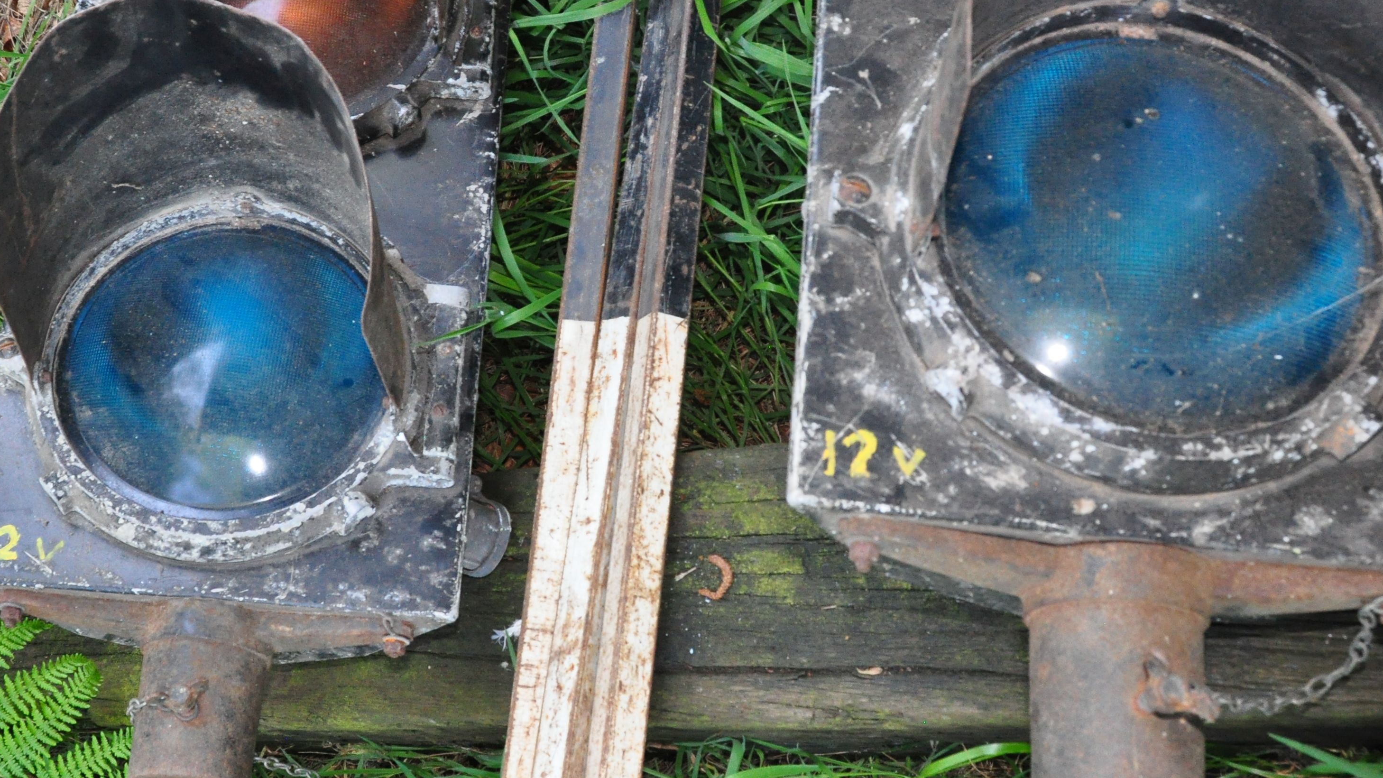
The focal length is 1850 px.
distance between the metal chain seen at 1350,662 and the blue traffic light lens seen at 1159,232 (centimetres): 23.7
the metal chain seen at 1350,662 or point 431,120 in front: metal chain seen at 1350,662
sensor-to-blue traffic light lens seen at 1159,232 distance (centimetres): 92.6
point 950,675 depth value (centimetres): 102.1
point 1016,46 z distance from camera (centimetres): 97.1
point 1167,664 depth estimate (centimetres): 89.6
